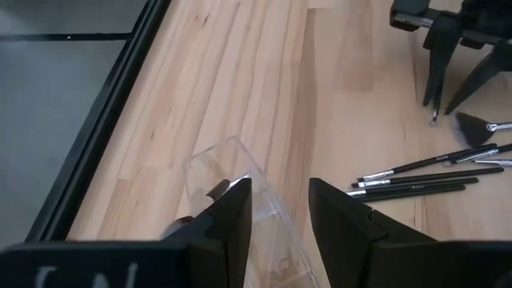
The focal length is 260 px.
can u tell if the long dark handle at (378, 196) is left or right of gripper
right
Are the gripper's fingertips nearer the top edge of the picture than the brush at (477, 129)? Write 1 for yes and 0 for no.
0
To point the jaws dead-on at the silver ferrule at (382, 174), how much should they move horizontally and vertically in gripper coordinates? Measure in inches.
4.7 to the right; 2.5 down
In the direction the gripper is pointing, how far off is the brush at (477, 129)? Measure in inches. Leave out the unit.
6.4
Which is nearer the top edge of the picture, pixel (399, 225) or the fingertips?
the fingertips
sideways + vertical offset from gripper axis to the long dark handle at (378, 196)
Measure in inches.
4.3 to the right; 3.1 down
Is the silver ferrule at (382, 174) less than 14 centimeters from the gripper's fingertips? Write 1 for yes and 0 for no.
0
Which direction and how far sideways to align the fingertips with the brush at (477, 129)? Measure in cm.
21.8 to the right
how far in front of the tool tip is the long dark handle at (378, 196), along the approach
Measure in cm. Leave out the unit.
13.0
